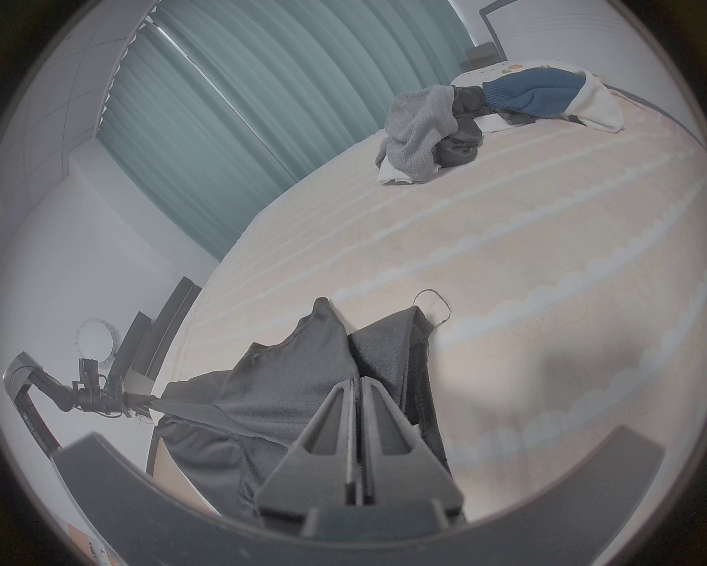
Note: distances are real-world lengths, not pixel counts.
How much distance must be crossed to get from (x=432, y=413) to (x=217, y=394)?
10.90 inches

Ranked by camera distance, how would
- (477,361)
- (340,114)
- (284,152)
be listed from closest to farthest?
(477,361) < (340,114) < (284,152)

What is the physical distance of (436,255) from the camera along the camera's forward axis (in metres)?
0.173

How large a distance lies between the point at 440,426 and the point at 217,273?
107.8 cm

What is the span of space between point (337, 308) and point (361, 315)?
3.4 cm

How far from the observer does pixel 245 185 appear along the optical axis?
146.8 centimetres

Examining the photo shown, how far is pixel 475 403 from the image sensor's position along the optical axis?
0.090m

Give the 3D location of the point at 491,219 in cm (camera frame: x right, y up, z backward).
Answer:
(13.7, 6.3, -15.8)

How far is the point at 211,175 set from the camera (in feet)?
4.521

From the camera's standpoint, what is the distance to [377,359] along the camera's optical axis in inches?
4.73

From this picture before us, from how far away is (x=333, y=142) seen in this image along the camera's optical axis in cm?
118.5

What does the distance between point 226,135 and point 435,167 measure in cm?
177.0

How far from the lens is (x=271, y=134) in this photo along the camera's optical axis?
114.6 cm

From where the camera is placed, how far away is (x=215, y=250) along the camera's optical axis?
215.8cm

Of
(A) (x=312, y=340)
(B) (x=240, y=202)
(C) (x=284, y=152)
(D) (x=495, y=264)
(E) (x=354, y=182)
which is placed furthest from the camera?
(B) (x=240, y=202)

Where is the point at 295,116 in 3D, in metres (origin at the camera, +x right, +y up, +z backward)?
(-0.407, 1.182, -1.052)

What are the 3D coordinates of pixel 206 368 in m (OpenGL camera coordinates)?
(-0.295, -0.172, -0.305)

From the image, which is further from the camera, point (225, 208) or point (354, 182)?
point (225, 208)

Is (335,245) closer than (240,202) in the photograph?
Yes

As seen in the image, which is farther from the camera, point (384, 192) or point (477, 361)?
point (384, 192)

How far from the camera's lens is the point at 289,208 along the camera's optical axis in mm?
717

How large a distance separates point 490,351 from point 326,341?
13.1 centimetres

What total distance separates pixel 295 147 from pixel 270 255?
1.242 metres
